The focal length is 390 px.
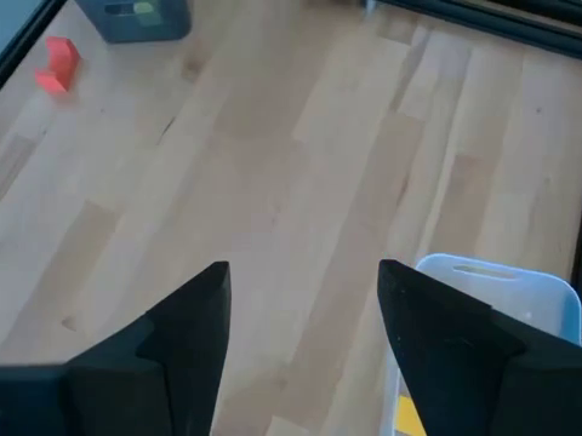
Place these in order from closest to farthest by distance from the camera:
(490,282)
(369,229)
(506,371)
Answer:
(506,371) → (490,282) → (369,229)

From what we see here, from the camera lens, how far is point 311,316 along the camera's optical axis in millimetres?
407

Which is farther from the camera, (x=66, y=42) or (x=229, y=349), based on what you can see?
(x=66, y=42)

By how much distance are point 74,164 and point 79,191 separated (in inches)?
1.48

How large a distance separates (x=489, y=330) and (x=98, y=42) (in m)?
0.59

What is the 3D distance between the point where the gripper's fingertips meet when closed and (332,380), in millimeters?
314

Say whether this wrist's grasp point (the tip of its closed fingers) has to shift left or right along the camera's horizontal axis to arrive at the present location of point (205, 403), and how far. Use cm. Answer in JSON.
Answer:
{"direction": "left", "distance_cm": 2.2}

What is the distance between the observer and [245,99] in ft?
1.60

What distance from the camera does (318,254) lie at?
1.405 ft

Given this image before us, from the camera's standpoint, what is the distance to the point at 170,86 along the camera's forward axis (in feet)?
1.61

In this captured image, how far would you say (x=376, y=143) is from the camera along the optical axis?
0.47 metres

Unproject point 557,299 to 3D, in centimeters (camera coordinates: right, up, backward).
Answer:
(25.3, -7.8, -38.8)

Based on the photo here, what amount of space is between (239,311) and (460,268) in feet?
0.71

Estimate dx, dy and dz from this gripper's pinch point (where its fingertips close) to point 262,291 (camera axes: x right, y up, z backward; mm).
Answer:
(-34, -58, -304)

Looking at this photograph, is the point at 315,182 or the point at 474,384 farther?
the point at 315,182

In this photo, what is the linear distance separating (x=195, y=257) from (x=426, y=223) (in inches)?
10.03

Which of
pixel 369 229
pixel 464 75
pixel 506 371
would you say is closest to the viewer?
pixel 506 371

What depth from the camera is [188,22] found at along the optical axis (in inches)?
20.09

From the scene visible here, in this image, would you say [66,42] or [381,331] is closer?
[381,331]

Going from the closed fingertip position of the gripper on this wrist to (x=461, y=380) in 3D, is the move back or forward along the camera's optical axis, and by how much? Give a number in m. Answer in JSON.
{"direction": "back", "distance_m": 0.038}

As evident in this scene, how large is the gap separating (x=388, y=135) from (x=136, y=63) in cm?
33.4

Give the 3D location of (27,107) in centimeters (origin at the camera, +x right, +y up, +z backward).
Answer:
(-33.2, 14.0, -47.5)

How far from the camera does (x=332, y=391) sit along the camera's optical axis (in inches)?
15.13

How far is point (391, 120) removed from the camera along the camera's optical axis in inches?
19.13

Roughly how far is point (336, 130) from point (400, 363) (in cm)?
40.9

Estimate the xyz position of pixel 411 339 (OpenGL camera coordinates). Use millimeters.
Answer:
(27, -27, -89)

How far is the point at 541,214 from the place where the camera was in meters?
0.45
